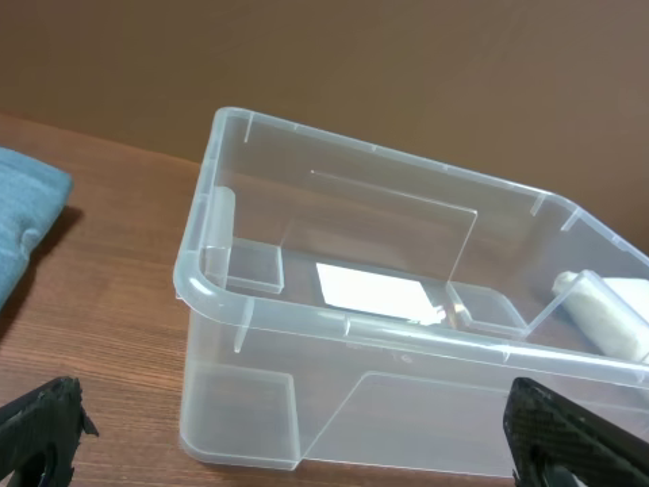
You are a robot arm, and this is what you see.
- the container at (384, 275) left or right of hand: right
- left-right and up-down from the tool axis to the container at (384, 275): 9.4 centimeters to the right and 17.0 centimeters down
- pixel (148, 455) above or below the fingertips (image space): below
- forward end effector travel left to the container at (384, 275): 34.7 centimeters
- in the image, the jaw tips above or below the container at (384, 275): below
